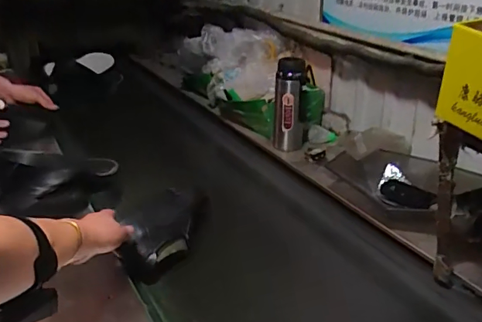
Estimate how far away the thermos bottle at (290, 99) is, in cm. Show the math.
Edges: (292, 56), (286, 152)
Real size ≈ 24.2 cm
Size in the image = √((292 - 286)² + (152 - 56)²) = 96 px
Focal length ≈ 450 px
Distance from the camera = focal length × real size / size in the image = 450 × 24.2 / 96 = 113.4 cm
